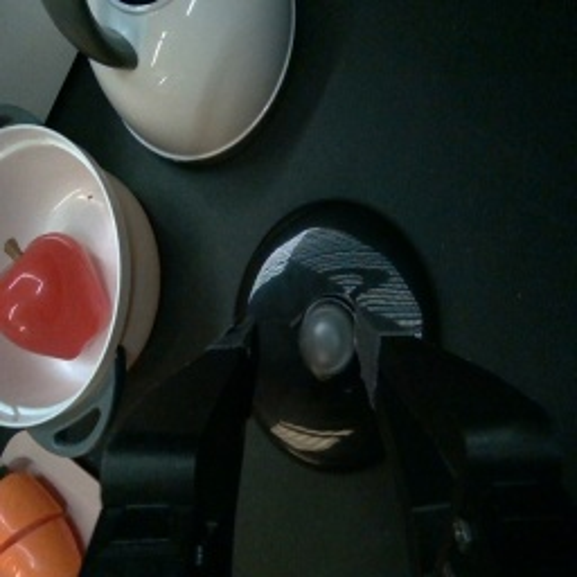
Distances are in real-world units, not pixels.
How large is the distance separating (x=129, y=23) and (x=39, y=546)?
21.9cm

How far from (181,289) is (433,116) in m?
0.17

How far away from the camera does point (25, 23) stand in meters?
0.20

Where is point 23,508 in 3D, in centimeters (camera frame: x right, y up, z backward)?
(-15.8, -9.8, -20.7)

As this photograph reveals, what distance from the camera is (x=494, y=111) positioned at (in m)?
0.19

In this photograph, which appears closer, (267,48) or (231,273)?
(267,48)

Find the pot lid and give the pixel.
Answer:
(334,339)

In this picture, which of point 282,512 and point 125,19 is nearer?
point 125,19

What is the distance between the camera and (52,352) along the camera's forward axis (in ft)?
0.65

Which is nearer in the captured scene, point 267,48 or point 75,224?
point 267,48

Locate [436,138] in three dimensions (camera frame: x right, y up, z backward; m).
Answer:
(0.082, 0.062, -0.197)

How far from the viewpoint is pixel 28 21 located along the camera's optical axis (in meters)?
0.20

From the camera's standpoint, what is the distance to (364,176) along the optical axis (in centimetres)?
20.3

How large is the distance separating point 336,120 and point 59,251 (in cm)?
16.7

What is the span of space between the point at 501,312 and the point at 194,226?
0.588ft

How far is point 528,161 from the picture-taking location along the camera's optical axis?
0.621 ft

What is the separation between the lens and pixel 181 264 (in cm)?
21.9

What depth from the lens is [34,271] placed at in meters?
0.19
